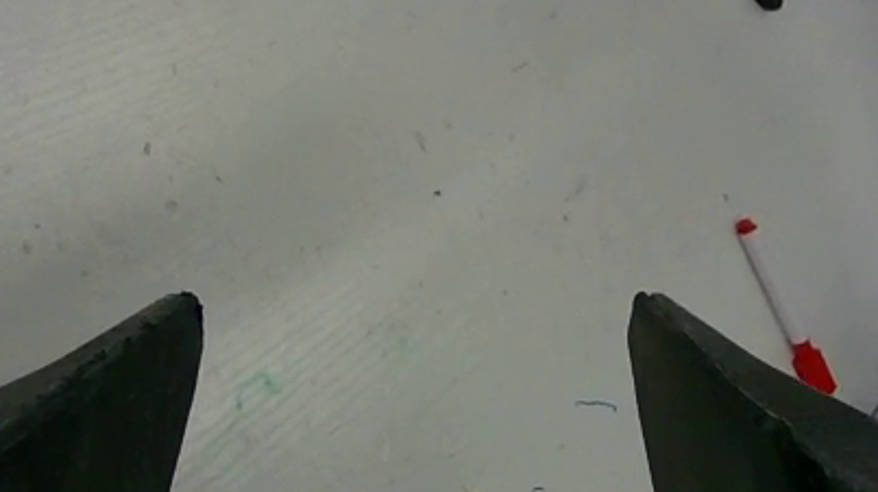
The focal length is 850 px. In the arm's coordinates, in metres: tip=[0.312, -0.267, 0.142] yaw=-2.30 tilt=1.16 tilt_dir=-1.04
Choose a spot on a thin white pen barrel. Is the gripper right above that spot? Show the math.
Thin white pen barrel: pixel (791, 331)
Where the gripper would land: (183, 324)
Error right in the picture ≈ 0.319 m
Error up in the picture ≈ 0.002 m
Picture right, in the arm's axes = (cos(yaw), sin(yaw)) = (cos(-2.30), sin(-2.30)) = (-0.666, -0.746)
Picture up, in the arm's axes = (-sin(yaw), cos(yaw)) = (0.746, -0.666)
Move = error right × picture right + error up × picture up = 0.319 × (-0.666, -0.746) + 0.002 × (0.746, -0.666) = (-0.211, -0.239) m
Target = tip + move = (0.312, -0.267) + (-0.211, -0.239) = (0.101, -0.506) m
Length of the move = √((-0.211)² + (-0.239)²) = 0.319 m
Lined up (within 0.02 m)? 0.319 ≥ 0.02, so no
